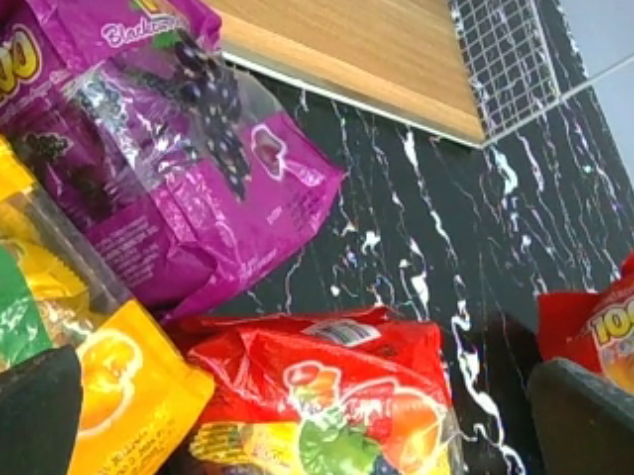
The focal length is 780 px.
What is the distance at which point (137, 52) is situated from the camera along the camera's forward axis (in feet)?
0.98

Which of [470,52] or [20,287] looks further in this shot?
[470,52]

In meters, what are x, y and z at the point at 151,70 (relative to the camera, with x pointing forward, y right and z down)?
(0.299, -0.064, -0.064)

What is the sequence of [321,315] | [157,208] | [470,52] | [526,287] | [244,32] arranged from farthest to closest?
[470,52] → [526,287] → [244,32] → [321,315] → [157,208]

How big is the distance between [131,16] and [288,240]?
0.371 feet

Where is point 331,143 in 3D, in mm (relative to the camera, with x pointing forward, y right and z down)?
(492, 9, -59)

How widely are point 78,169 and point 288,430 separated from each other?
5.22 inches

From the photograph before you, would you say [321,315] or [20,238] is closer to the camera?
[20,238]

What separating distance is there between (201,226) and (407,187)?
25.6 centimetres

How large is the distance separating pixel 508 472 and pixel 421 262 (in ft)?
0.48

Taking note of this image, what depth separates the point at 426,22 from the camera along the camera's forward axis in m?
0.61

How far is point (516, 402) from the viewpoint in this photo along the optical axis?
0.52 meters

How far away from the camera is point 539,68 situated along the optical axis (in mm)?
764

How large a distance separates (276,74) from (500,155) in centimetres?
24.7

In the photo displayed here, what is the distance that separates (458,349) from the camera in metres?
0.50

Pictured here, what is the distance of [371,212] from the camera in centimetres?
49.2

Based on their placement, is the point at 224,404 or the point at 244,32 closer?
the point at 224,404

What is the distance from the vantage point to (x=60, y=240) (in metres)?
0.25

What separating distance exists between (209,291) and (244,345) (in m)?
0.03

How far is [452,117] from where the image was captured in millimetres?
584

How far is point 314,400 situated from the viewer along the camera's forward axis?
1.046 feet

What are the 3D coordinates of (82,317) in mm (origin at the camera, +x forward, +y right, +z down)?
(242, -74, 25)

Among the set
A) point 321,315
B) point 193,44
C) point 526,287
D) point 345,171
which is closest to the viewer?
point 193,44
